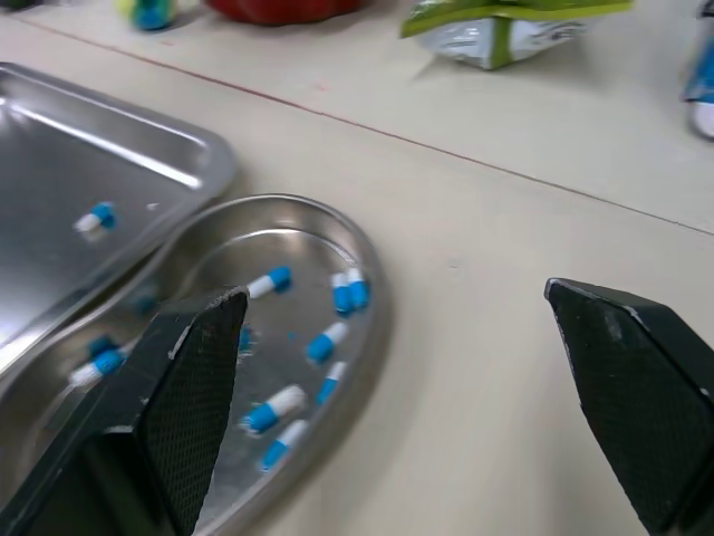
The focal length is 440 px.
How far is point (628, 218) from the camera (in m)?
0.23
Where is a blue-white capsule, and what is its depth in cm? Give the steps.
Location: (291, 434)
Endpoints: (261, 469), (303, 420)
Apparent span = sqrt((303 - 261)^2 + (469 - 420)^2) = 65 px
Real span: about 2.2 cm
Depth = focal length * real span / apparent span = 440 * 2.2 / 65 = 14.9 cm
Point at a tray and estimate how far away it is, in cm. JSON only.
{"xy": [80, 150], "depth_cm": 30.7}
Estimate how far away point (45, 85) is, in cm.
32.7
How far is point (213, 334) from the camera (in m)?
0.08
